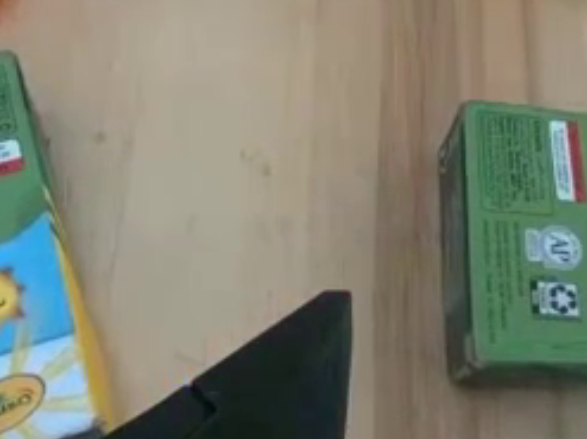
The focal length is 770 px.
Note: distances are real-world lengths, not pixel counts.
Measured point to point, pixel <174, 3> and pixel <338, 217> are 8.7 centimetres apart.
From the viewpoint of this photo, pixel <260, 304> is 20.9 centimetres away.
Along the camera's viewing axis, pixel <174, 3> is 24.5 centimetres out.
